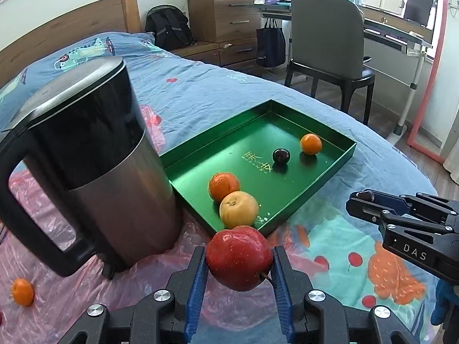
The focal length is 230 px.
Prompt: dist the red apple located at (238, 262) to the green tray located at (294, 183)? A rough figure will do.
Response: The green tray lies at a distance from the red apple of about 275 millimetres.

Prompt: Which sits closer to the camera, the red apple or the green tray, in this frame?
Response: Between the red apple and the green tray, the one that comes first in depth is the red apple.

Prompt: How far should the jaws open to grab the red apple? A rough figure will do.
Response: A grasp on the red apple requires a jaw opening of about 32 millimetres.

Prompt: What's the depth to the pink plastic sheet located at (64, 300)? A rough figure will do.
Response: Along the camera's viewing axis, the pink plastic sheet is 227 millimetres out.

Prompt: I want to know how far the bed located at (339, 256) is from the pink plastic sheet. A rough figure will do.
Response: The Euclidean distance from the bed to the pink plastic sheet measures 393 millimetres.

